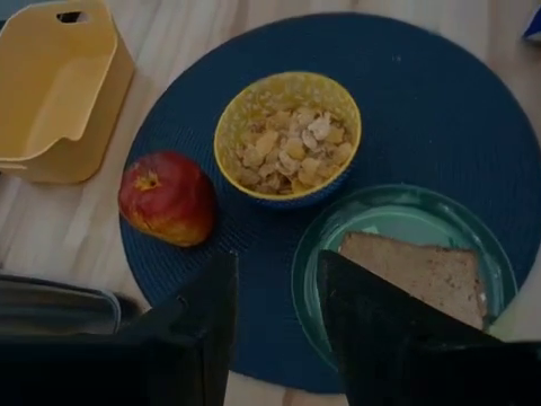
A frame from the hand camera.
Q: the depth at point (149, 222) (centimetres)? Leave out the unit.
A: 27.2
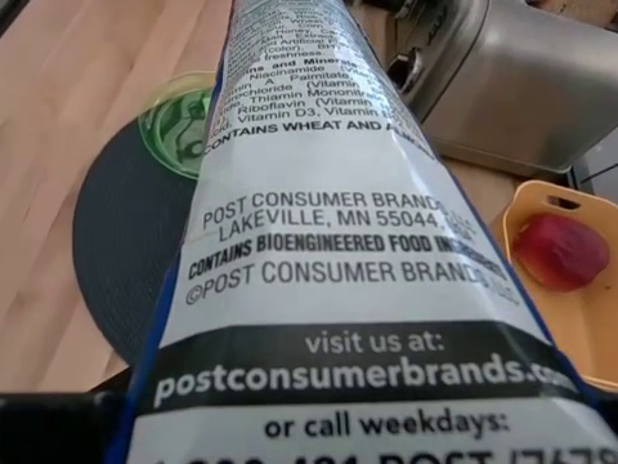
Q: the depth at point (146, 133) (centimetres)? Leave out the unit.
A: 44.5
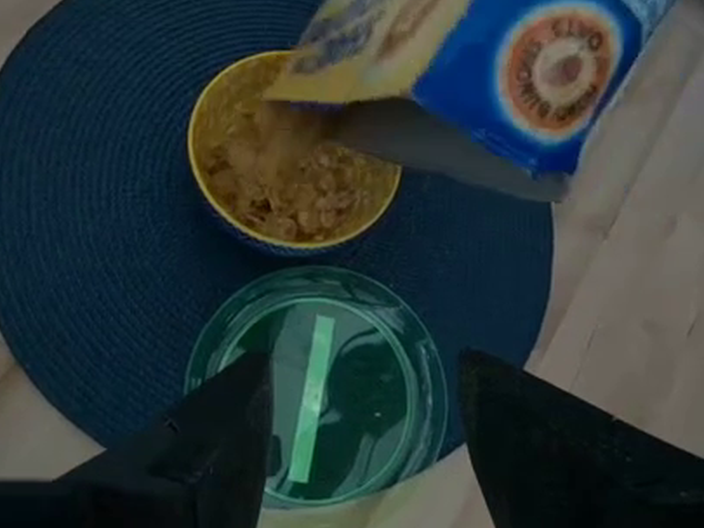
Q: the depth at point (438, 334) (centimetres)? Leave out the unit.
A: 37.1
